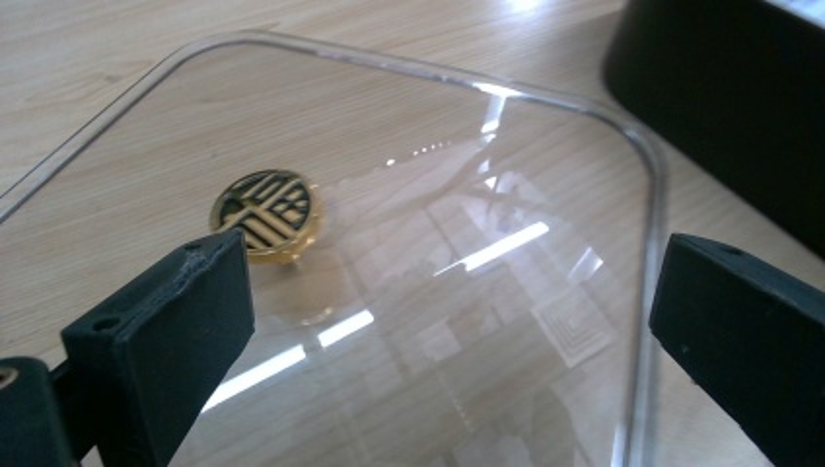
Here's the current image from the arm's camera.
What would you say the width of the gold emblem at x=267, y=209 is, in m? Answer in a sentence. Edge to edge, the gold emblem at x=267, y=209 spans 0.033 m.
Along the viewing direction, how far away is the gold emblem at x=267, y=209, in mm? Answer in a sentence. From the lens, the gold emblem at x=267, y=209 is about 129 mm away.
